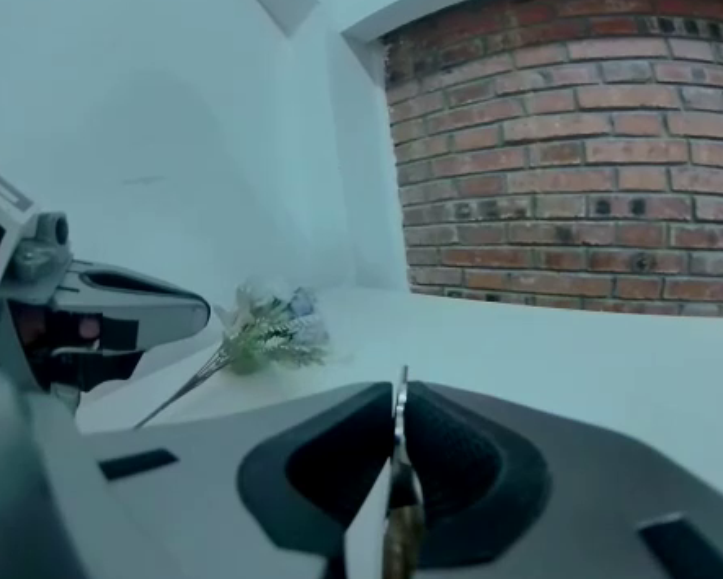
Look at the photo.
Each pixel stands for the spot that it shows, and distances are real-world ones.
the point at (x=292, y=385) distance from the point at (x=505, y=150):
61 centimetres.
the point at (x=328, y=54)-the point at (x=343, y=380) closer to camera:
The point at (x=343, y=380).
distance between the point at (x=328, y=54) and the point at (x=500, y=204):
55 centimetres.
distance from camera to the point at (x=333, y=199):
55 centimetres.
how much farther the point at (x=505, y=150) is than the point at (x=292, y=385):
15 centimetres.
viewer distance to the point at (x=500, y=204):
49 centimetres.
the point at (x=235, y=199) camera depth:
50 centimetres.
